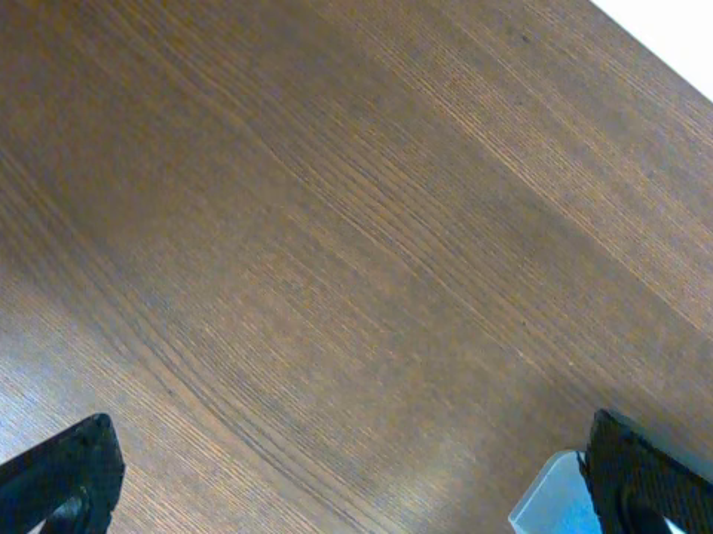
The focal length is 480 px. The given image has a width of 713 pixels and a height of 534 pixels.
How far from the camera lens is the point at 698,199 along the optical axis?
0.359 meters

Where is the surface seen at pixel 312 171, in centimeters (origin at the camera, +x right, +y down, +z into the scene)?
(-3.1, -6.8, 34.3)

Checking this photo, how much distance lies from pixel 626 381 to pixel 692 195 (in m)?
0.150

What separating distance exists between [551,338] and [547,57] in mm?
211

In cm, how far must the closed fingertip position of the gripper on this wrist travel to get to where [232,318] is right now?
25.1

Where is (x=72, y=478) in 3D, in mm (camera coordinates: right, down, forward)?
(-47, 35, 79)

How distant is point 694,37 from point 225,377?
0.430m

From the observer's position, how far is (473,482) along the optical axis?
0.333 metres

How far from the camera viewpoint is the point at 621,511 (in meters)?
0.083

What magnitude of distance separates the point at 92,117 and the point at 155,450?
23.3cm

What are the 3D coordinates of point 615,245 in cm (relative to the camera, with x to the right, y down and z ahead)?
(19.1, -1.6, 35.3)

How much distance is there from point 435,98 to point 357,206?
0.327ft

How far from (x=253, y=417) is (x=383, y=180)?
0.618ft

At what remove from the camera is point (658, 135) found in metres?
0.361

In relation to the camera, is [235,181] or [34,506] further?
[235,181]

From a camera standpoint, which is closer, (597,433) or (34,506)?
(34,506)

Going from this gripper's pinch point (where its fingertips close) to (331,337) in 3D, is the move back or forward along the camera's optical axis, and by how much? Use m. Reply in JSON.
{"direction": "forward", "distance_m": 0.240}

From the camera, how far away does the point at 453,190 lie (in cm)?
34.8

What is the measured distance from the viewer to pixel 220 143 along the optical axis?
0.340m

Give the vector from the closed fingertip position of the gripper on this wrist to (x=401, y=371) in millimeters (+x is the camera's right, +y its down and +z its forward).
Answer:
(32, 39, 241)

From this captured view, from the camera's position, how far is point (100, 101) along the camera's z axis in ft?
1.106

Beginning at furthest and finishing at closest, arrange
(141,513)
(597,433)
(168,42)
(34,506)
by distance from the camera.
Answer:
1. (168,42)
2. (141,513)
3. (597,433)
4. (34,506)

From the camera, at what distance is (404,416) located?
13.13 inches

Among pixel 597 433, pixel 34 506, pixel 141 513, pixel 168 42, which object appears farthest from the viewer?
pixel 168 42

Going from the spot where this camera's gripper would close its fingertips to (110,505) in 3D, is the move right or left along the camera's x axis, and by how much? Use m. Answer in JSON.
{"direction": "left", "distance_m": 0.047}

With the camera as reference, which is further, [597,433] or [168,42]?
[168,42]

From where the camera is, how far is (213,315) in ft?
1.086
